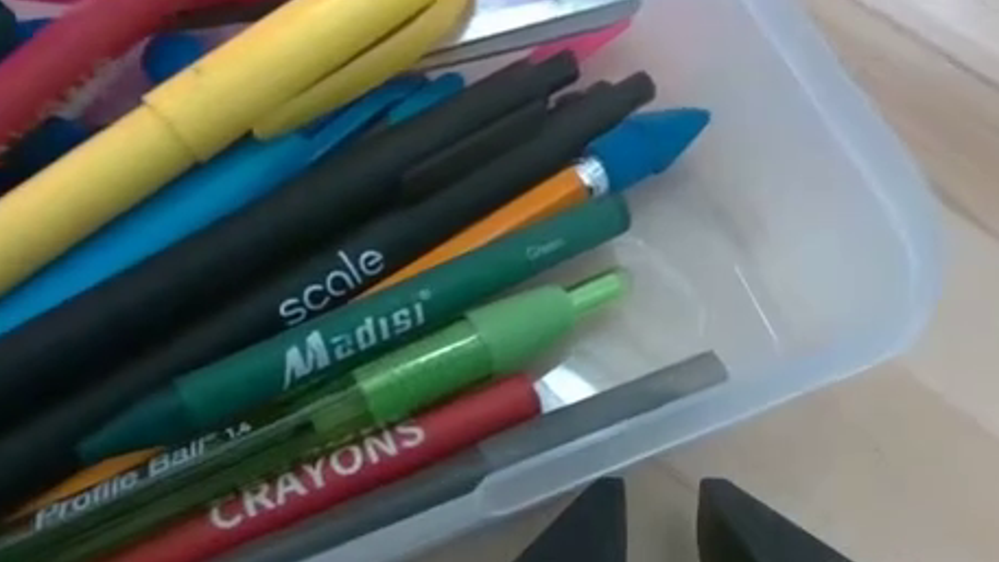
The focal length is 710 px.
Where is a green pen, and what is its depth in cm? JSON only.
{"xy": [230, 388], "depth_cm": 10.0}
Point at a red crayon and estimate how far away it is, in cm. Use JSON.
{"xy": [425, 440], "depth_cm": 10.8}
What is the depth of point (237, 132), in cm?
10.3
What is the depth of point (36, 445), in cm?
9.5
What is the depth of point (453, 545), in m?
0.11
